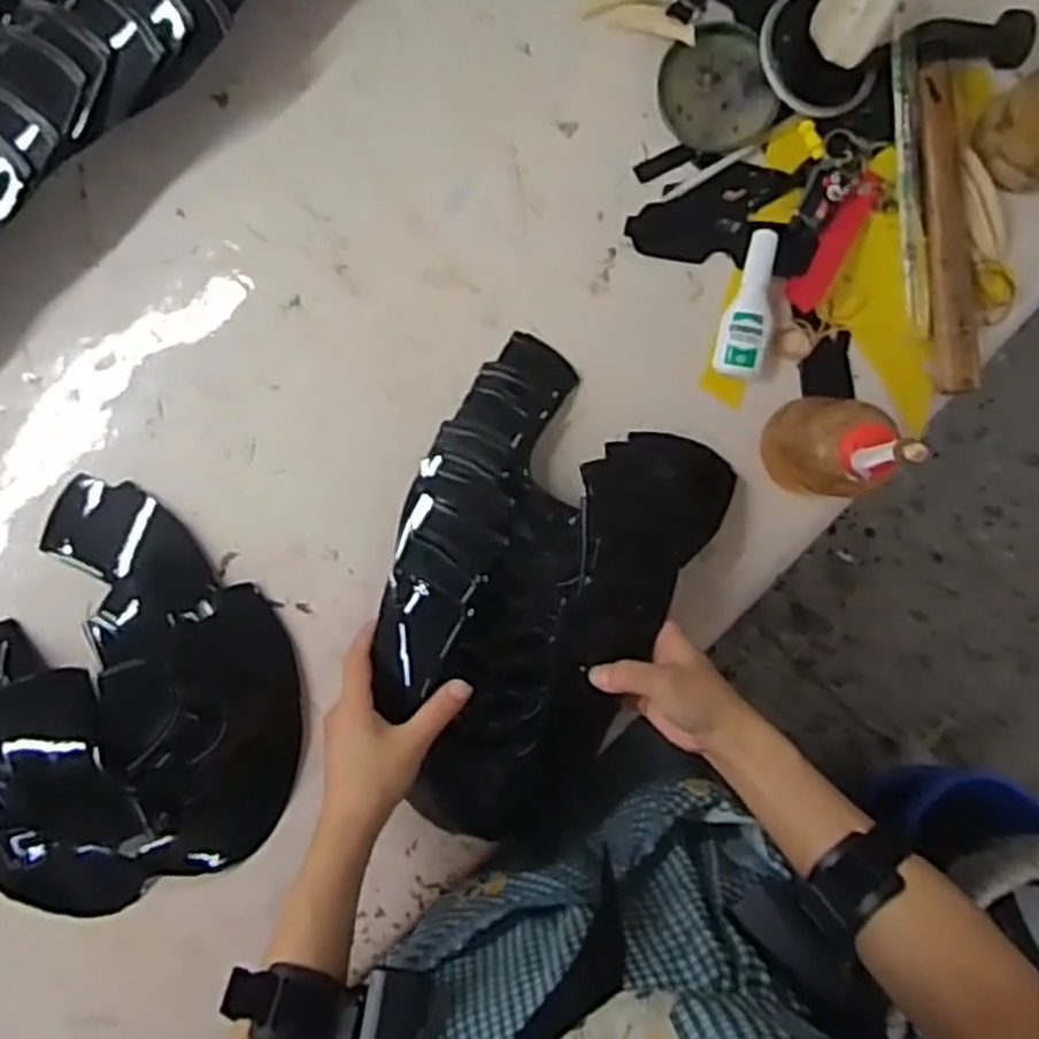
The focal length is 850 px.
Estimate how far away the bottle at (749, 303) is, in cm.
56.8
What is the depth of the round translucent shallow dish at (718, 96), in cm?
56.0
